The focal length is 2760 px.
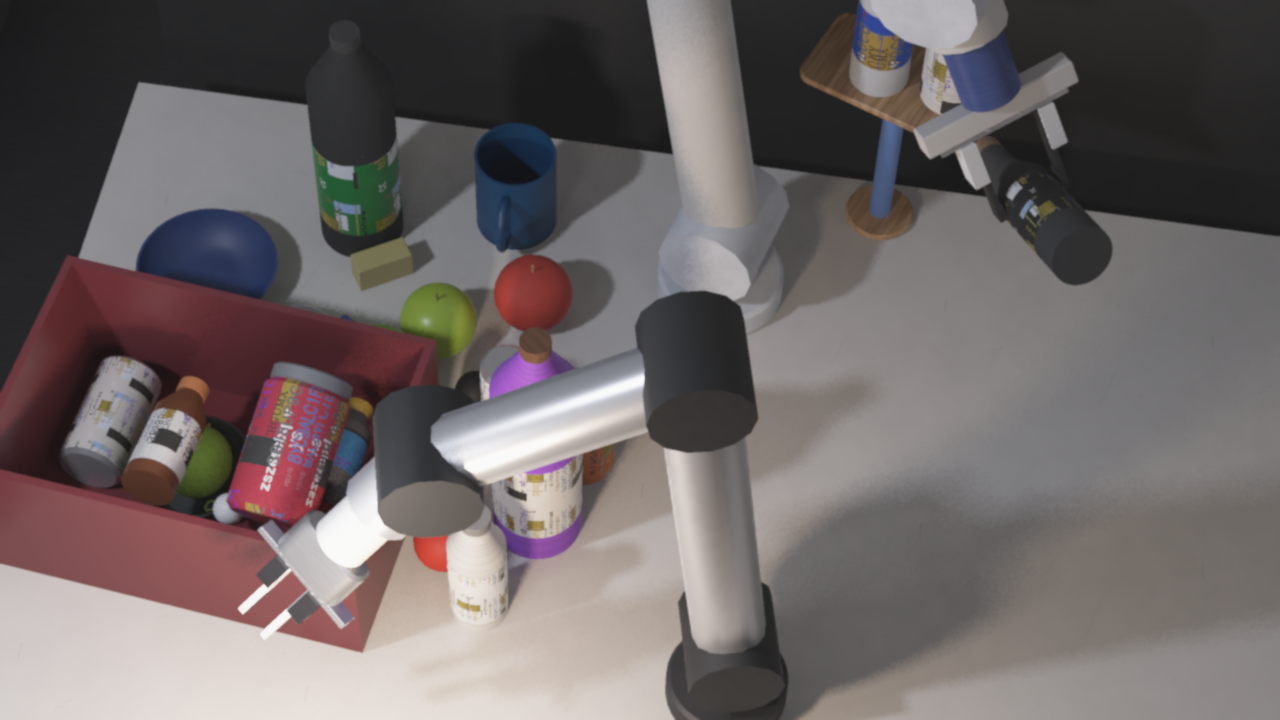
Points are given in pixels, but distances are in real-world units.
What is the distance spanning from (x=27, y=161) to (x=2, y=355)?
360 millimetres

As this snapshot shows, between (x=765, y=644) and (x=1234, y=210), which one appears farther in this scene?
(x=1234, y=210)

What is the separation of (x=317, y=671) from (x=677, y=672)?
0.347m

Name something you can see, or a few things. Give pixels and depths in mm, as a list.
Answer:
- block (381,264): 2897 mm
- can (110,421): 2735 mm

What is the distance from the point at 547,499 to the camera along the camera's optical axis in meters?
2.645

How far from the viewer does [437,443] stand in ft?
7.490

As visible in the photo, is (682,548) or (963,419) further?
(963,419)

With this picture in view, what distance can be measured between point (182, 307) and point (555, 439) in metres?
0.638

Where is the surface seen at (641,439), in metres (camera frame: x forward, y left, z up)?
(2.818, -0.002, -0.081)

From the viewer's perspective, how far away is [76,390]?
110.91 inches

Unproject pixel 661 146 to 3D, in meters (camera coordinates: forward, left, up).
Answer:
(3.218, -0.025, 0.249)

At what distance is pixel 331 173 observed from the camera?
2834 millimetres

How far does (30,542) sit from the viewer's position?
2.663 m

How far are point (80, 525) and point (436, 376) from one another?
37.3 cm

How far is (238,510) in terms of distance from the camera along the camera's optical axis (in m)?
2.594

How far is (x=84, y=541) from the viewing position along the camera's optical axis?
2632mm

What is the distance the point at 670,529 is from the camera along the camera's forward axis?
9.045ft
